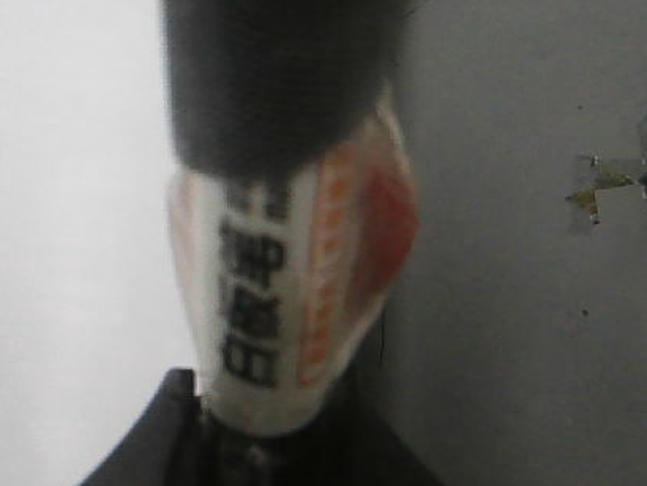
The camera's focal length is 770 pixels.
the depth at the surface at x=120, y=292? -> About 31.8 centimeters.
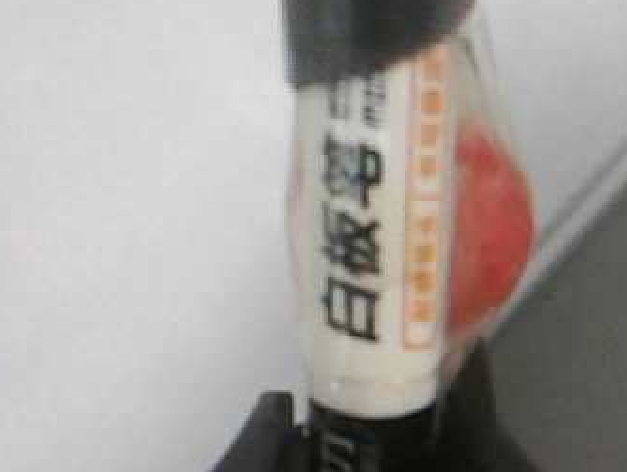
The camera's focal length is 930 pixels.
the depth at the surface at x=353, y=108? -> About 9.2 centimeters.
